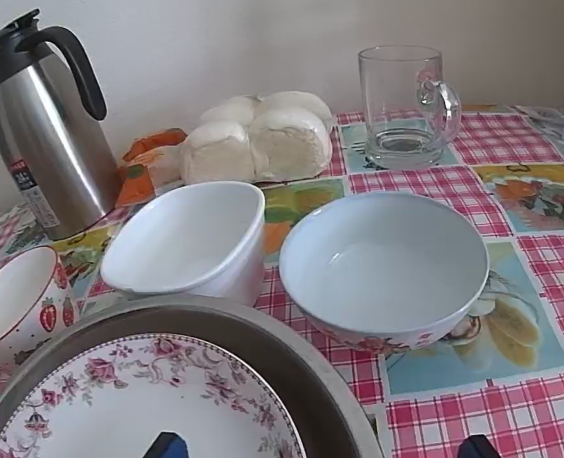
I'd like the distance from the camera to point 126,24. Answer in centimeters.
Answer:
49.0
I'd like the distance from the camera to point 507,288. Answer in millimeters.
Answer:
235
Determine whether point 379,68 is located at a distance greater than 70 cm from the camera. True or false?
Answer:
false
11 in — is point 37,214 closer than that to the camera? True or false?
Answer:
false
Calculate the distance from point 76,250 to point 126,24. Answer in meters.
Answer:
0.333
